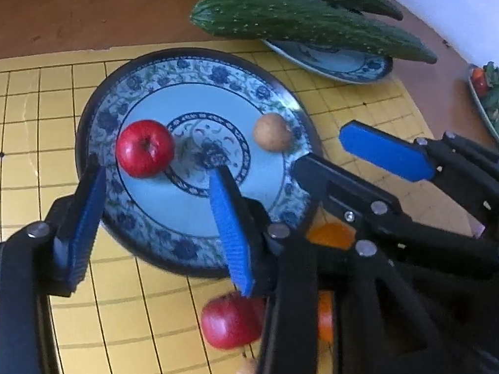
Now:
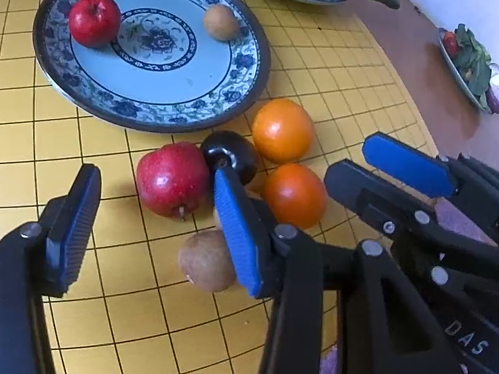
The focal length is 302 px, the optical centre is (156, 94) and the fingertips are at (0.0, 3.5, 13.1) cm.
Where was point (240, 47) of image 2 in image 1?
[293, 154]
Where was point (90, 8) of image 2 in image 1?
[141, 142]
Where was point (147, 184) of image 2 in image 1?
[212, 334]
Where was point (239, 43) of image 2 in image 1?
[292, 148]
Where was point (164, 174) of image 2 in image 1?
[230, 326]
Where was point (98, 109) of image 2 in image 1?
[158, 258]
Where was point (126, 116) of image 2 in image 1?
[187, 260]
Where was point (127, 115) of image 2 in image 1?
[188, 259]
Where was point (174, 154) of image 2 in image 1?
[238, 304]
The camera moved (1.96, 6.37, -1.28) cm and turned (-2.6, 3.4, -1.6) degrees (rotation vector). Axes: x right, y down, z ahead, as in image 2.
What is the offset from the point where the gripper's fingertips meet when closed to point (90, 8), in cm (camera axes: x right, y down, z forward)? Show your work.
Match in image 1: (141, 142)
Lens distortion: small
Without the rotation = (141, 142) rotated by (2.6, -3.4, 1.6) degrees = (122, 128)
Disparity in y = 128 - 8 = 120 px
Pixels from centre = 128 - 94 = 34 px
Depth = (focal length * move down - pixels from centre * move ahead) / disparity = (302 * 6.37 - 34 * (-1.28)) / 120 = (1923.74 - (-43.52)) / 120 = 1967.26 / 120 = 16.4 cm
Right of the camera: about -3.7 cm
Down from the camera: about -4.9 cm
Offset = (right, down, depth) - fingertips = (-3.7, -4.9, 16.4) - (0.0, 3.5, 13.1) = (-3.7, -8.4, 3.3) cm
Would closing now pinch that exact spot? no
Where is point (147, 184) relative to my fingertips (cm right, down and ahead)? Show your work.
Match in image 1: (212, 334)
Lens distortion: too large to triangulate
Depth by eye: about 11.7 cm
Right of the camera = (x - centre x) * depth / focal length = (147 - 156) * 11.7 / 302 = -0.3 cm
Down from the camera = (y - centre y) * depth / focal length = (184 - 94) * 11.7 / 302 = 3.5 cm
Offset = (right, down, depth) - fingertips = (-0.3, 3.5, 11.7) - (0.0, 3.5, 13.1) = (-0.3, 0.0, -1.4) cm
Would closing now pinch that exact spot? yes
